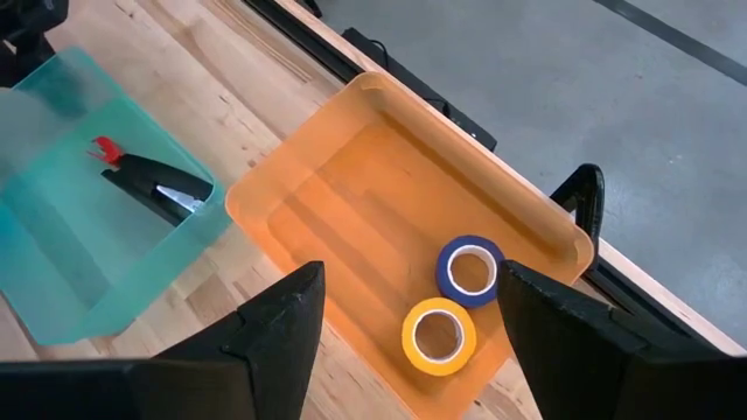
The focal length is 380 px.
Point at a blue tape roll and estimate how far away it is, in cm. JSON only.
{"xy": [470, 244], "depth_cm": 33.8}
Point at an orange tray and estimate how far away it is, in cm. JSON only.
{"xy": [377, 186], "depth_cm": 38.6}
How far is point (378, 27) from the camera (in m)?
1.549
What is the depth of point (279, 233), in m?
0.379
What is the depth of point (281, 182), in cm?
36.9
